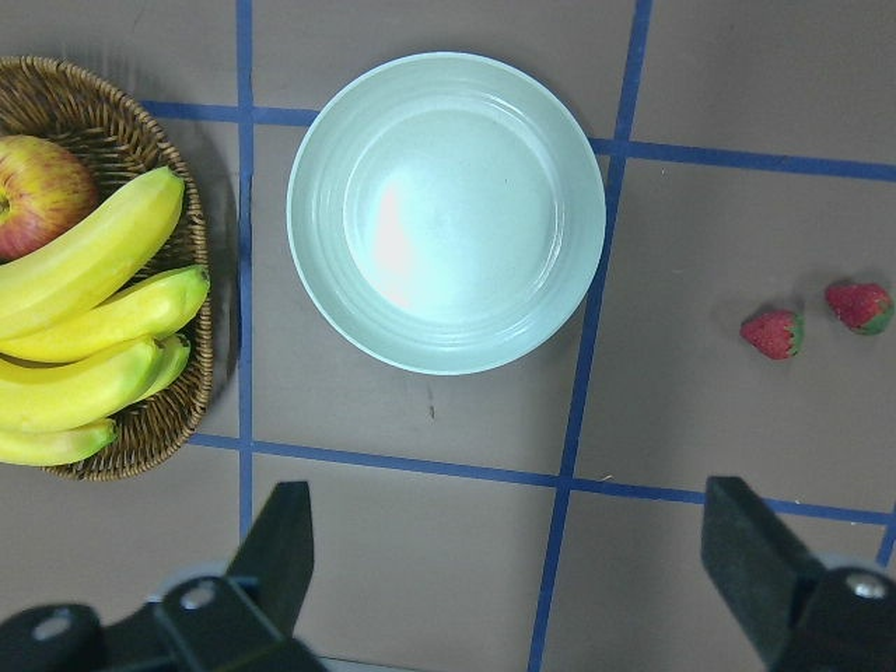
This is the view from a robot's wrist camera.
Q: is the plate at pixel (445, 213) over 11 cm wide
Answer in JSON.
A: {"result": true}
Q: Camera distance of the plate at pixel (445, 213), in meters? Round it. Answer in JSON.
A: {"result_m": 0.42}
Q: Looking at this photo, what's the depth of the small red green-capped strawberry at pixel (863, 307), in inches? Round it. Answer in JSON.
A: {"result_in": 16}
